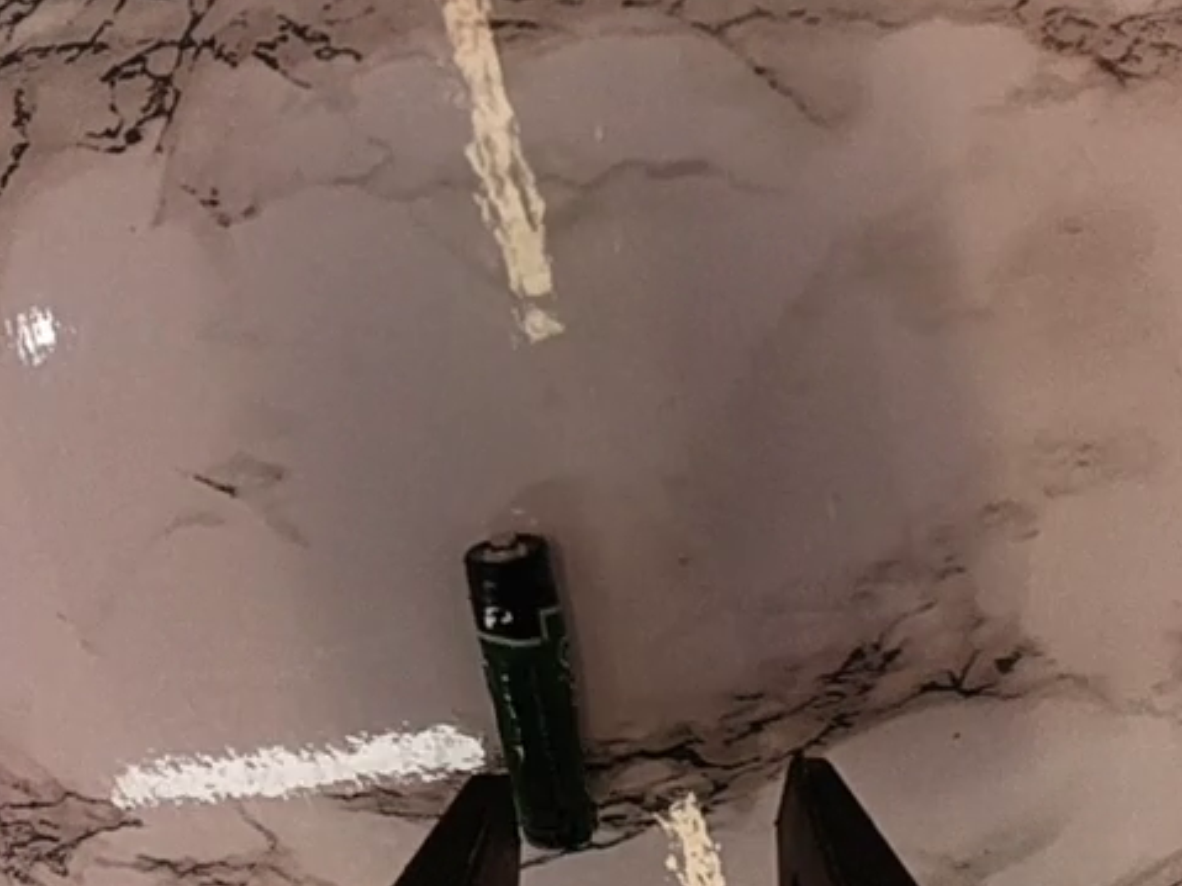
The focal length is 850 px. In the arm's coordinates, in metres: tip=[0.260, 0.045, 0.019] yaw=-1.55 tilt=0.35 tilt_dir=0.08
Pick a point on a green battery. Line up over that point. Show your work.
Green battery: at (519, 618)
Going straight down, the gripper lands at: (648, 747)
Gap right in the picture ≈ -0.016 m
Gap up in the picture ≈ 0.023 m
Picture right, in the arm's axes = (cos(yaw), sin(yaw)) = (cos(-1.55), sin(-1.55)) = (0.021, -1.000)
Picture up, in the arm's axes = (-sin(yaw), cos(yaw)) = (1.000, 0.021)
Move = gap right * picture right + gap up * picture up = -0.016 * (0.021, -1.000) + 0.023 * (1.000, 0.021) = (0.023, 0.016) m
Target = tip + move = (0.260, 0.045) + (0.023, 0.016) = (0.283, 0.061) m
Length of the move = sqrt(0.023^2 + 0.016^2) = 0.028 m
Lined up before the move (within 0.02 m)? 0.028 >= 0.02, so no
